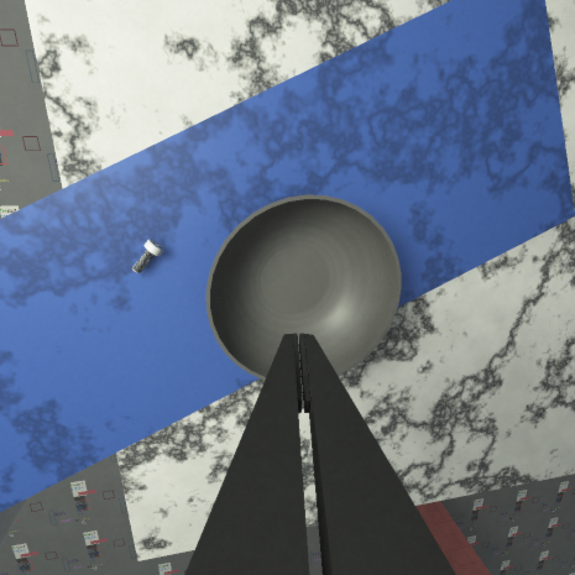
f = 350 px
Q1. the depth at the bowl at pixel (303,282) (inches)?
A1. 13.0

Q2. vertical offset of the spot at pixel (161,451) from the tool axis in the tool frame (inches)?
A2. down 9.4

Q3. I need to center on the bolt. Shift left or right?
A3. left

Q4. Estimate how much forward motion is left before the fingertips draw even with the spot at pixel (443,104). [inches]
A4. 8.9

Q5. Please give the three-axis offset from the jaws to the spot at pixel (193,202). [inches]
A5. left 3.1 / up 0.2 / forward 6.8

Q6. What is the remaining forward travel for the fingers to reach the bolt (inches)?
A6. 5.8

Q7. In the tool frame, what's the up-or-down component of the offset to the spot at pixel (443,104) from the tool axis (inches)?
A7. up 3.0

